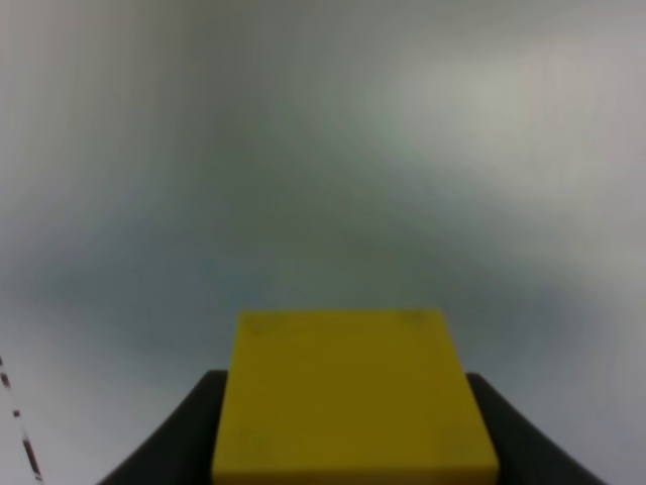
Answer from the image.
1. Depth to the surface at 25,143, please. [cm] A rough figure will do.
15
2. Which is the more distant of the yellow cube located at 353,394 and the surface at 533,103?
surface at 533,103
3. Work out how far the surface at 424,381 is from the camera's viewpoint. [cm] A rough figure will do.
10
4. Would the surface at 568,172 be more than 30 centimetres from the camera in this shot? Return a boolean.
false
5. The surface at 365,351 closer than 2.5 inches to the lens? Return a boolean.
false
